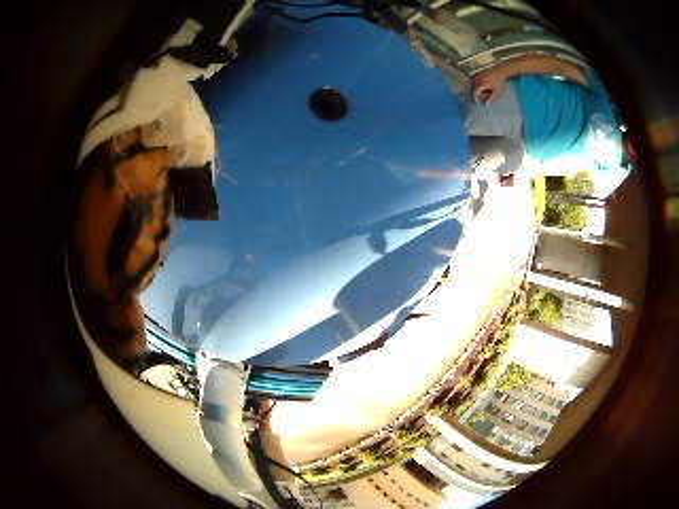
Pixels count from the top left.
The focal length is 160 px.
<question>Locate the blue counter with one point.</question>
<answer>column 351, row 202</answer>
